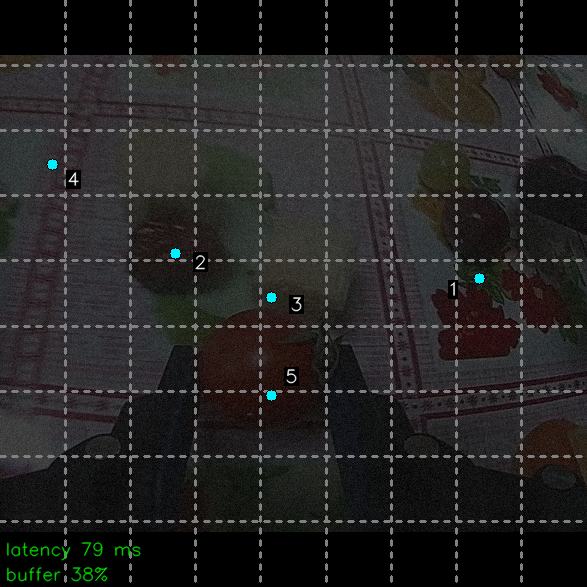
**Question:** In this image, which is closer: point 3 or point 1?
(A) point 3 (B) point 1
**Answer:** (A)

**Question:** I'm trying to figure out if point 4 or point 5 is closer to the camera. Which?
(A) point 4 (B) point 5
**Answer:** (B)

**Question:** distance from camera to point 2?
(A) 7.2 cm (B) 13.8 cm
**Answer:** (B)

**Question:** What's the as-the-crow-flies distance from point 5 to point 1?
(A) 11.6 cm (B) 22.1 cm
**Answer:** (A)

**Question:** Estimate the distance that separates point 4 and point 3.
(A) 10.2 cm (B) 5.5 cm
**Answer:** (A)

